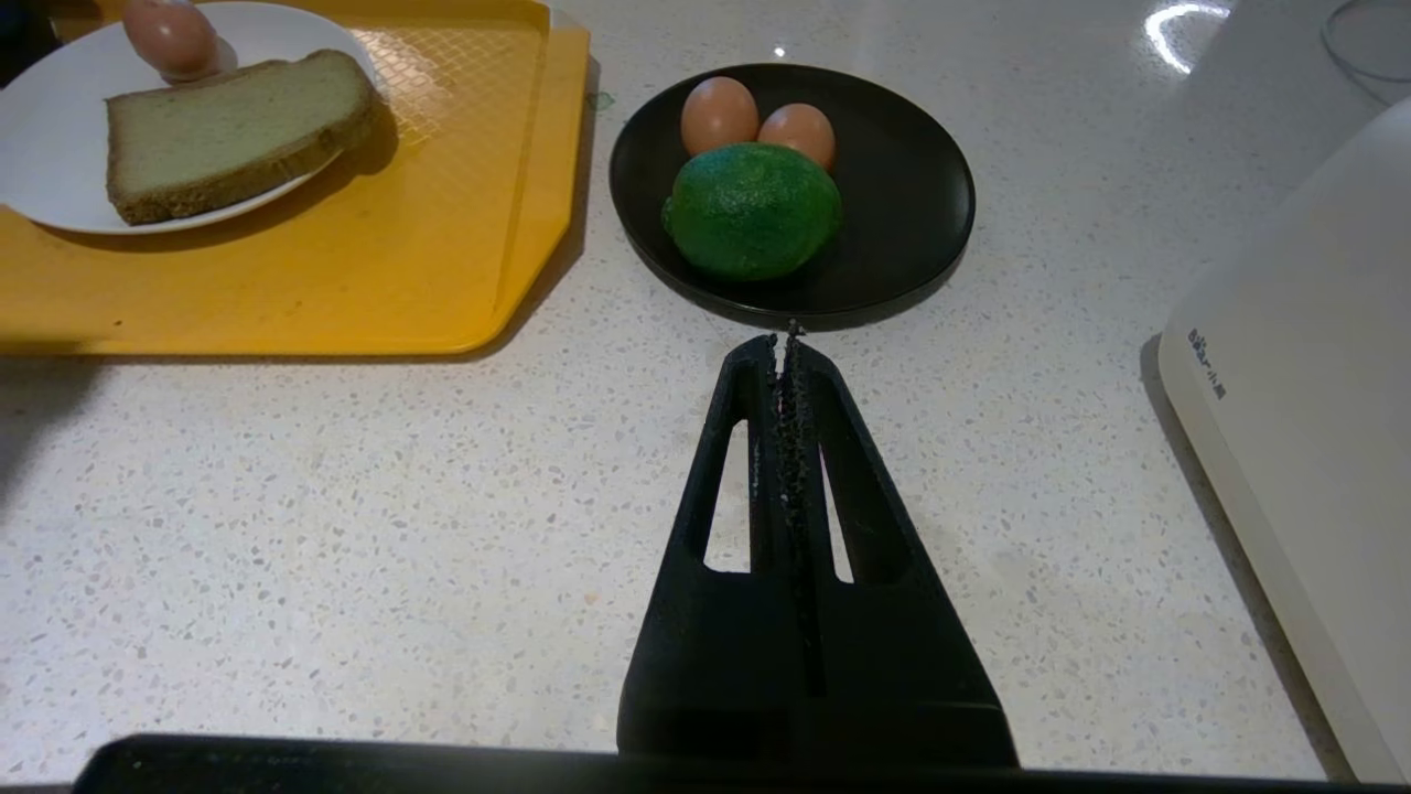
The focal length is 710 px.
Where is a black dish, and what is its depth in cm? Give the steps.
Pixel: (915, 188)
Endpoints: (613, 149), (966, 244)
Apparent size = sqrt((966 - 613)**2 + (244 - 149)**2) = 366 px
Real size ~ 20.1 cm
Distance from the camera = focal length * real size / apparent size = 710 * 20.1 / 366 = 39.0 cm
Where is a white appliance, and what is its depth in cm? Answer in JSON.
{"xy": [1301, 386], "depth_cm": 26.1}
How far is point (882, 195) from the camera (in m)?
0.40
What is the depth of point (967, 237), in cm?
37.1
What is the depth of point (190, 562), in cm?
28.2
